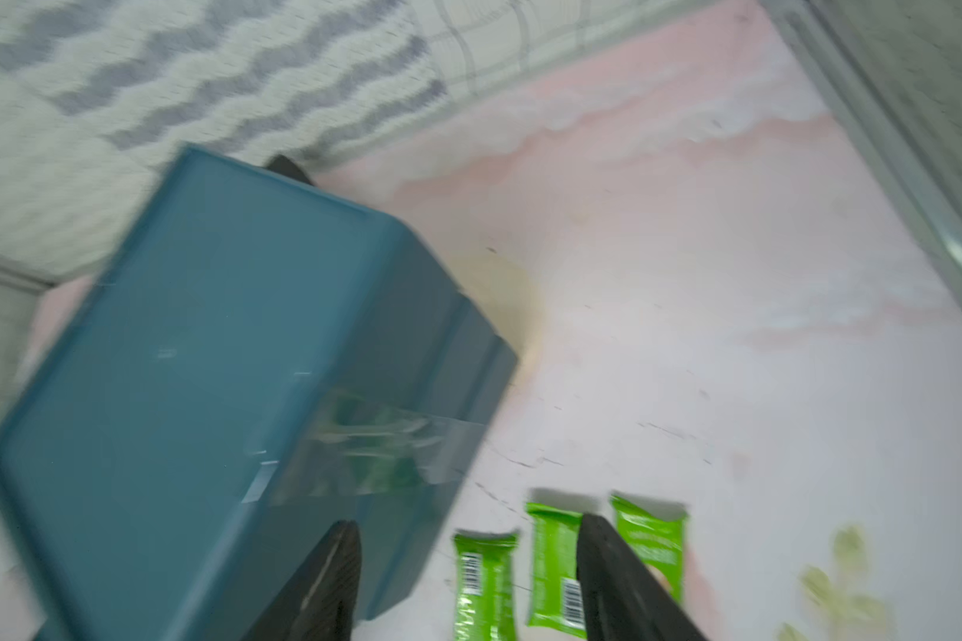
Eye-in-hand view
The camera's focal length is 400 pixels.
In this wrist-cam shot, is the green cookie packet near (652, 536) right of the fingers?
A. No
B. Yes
B
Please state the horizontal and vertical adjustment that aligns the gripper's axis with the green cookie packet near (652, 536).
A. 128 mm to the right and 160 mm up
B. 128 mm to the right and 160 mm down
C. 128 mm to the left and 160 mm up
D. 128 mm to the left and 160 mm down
B
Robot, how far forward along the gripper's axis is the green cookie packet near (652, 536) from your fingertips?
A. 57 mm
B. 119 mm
B
